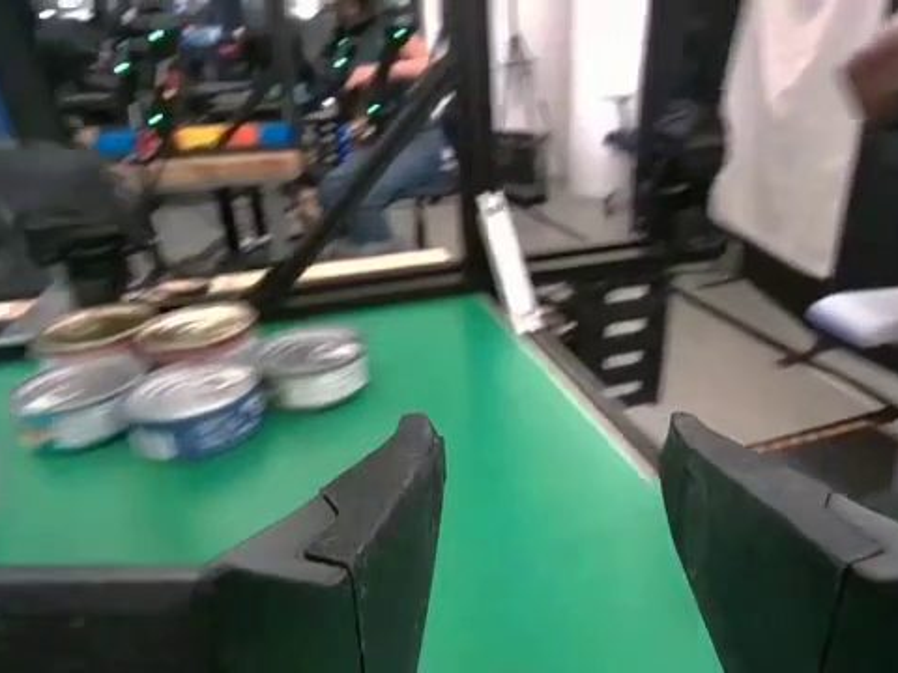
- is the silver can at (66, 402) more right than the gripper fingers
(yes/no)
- no
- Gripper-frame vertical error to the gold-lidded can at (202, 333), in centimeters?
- 9.6 centimeters down
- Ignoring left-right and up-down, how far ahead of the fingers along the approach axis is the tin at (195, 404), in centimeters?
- 25.3 centimeters
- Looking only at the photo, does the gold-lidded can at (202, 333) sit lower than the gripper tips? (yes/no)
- no
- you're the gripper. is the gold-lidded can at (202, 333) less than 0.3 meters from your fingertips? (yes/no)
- no
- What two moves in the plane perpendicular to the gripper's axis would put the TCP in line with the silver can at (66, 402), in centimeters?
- 29.1 centimeters left and 11.6 centimeters down
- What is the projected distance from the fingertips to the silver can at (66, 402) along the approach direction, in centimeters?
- 25.8 centimeters
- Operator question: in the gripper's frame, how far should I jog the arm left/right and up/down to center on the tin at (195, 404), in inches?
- 8.0 inches left and 4.5 inches down
